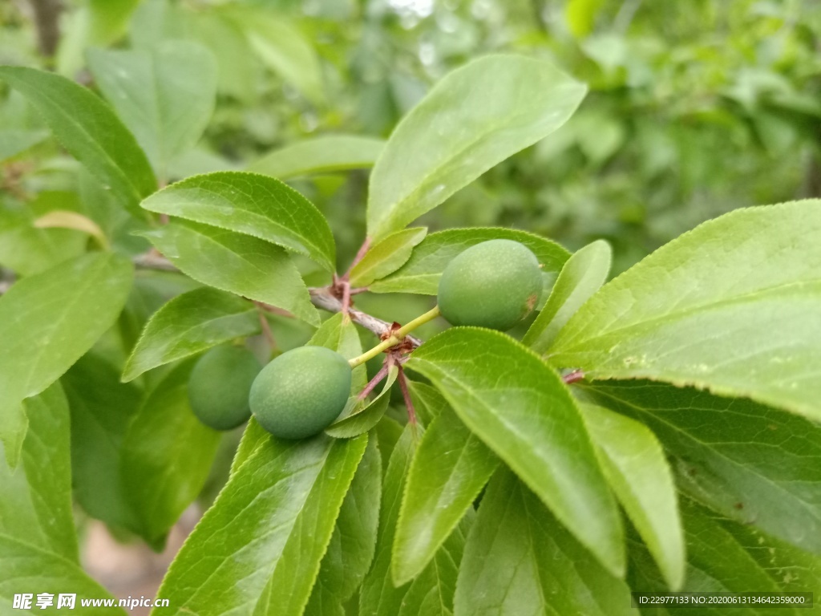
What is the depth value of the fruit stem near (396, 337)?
0.161 m

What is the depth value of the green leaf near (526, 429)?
0.128 m

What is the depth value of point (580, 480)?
0.122 m

